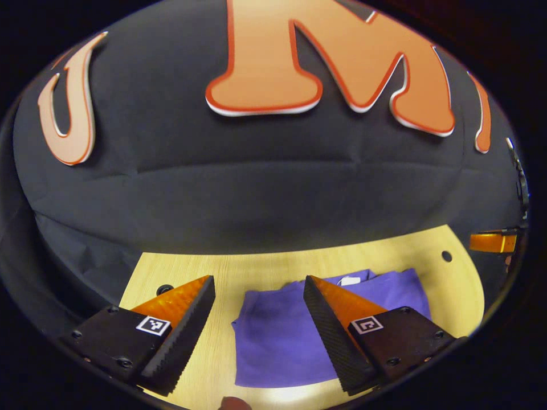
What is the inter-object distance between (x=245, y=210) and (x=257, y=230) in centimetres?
7.1

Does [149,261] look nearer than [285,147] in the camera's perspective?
No

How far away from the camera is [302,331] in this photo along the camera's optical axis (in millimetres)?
279

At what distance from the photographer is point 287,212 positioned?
319mm

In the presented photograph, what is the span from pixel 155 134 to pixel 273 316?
422 mm

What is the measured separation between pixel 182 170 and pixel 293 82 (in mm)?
200

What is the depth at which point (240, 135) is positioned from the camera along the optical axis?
0.206 metres

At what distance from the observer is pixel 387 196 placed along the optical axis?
12.07 inches

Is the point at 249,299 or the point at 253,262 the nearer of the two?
the point at 249,299

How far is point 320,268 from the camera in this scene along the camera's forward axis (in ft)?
1.374

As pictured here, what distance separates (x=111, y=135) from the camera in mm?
170

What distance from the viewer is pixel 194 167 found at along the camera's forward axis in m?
0.236

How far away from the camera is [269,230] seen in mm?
364

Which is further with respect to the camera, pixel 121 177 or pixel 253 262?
pixel 253 262

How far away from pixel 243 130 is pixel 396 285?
1.597 ft

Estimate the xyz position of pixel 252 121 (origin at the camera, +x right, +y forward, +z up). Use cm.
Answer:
(-2.2, 19.2, 11.2)

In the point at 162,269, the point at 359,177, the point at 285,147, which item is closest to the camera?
the point at 285,147

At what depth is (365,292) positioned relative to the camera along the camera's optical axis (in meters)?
0.337

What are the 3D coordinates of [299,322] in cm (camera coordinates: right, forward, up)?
(6.2, 29.8, -27.1)

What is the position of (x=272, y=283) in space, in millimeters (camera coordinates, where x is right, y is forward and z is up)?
(2, 391, -208)

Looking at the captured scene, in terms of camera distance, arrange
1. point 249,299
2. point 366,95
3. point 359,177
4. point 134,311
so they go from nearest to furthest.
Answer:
point 134,311 < point 366,95 < point 359,177 < point 249,299

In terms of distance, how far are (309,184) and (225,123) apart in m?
0.155

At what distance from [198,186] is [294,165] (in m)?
0.150
